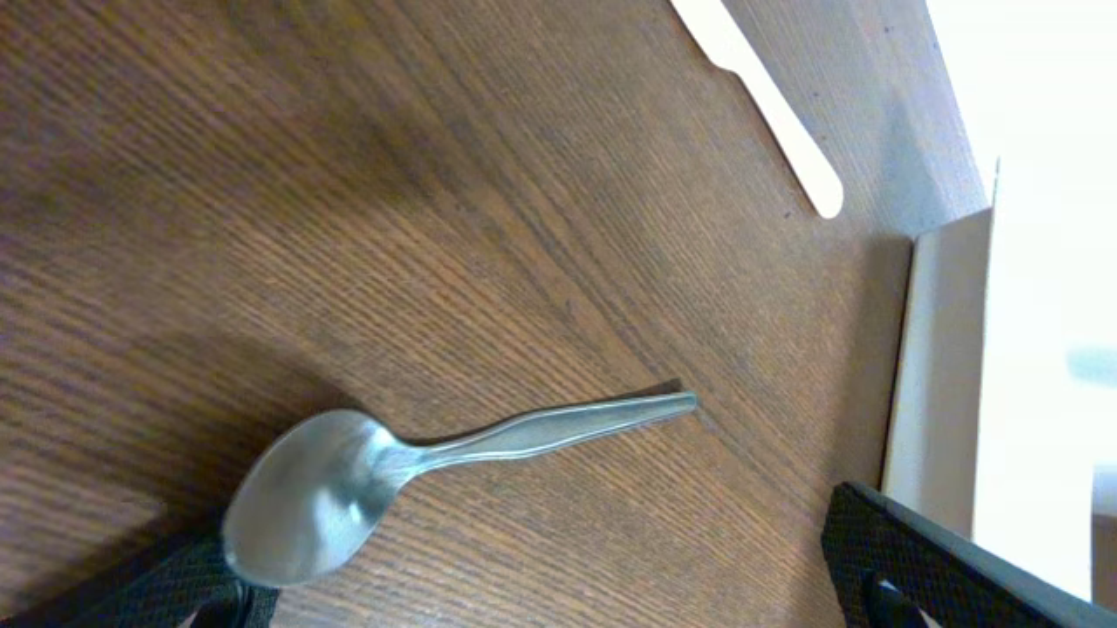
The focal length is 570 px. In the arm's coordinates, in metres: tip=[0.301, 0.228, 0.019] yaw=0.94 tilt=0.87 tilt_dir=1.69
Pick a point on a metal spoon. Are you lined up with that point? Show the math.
Metal spoon: pixel (323, 482)
Spot straight below the gripper: (443, 481)
Gap right in the picture ≈ -0.029 m
Gap up in the picture ≈ 0.005 m
Picture right, in the arm's axes = (cos(yaw), sin(yaw)) = (cos(0.94), sin(0.94)) = (0.590, 0.808)
Picture up, in the arm's axes = (-sin(yaw), cos(yaw)) = (-0.808, 0.590)
Move = gap right * picture right + gap up * picture up = -0.029 * (0.590, 0.808) + 0.005 * (-0.808, 0.590) = (-0.021, -0.020) m
Goal = tip + move = (0.301, 0.228) + (-0.021, -0.020) = (0.280, 0.208) m
Length of the move = sqrt((-0.021)^2 + (-0.020)^2) = 0.029 m
Lined up (within 0.02 m)? 0.029 >= 0.02, so no
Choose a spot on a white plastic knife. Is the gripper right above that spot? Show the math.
White plastic knife: pixel (719, 40)
Spot straight below the gripper: (443, 481)
Gap right in the picture ≈ 0.108 m
Gap up in the picture ≈ 0.145 m
Picture right, in the arm's axes = (cos(yaw), sin(yaw)) = (cos(0.94), sin(0.94)) = (0.590, 0.808)
Picture up, in the arm's axes = (-sin(yaw), cos(yaw)) = (-0.808, 0.590)
Move = gap right * picture right + gap up * picture up = 0.108 * (0.590, 0.808) + 0.145 * (-0.808, 0.590) = (-0.053, 0.173) m
Goal = tip + move = (0.301, 0.228) + (-0.053, 0.173) = (0.248, 0.401) m
Length of the move = sqrt((-0.053)^2 + 0.173^2) = 0.181 m
Lined up (within 0.02 m)? 0.181 >= 0.02, so no
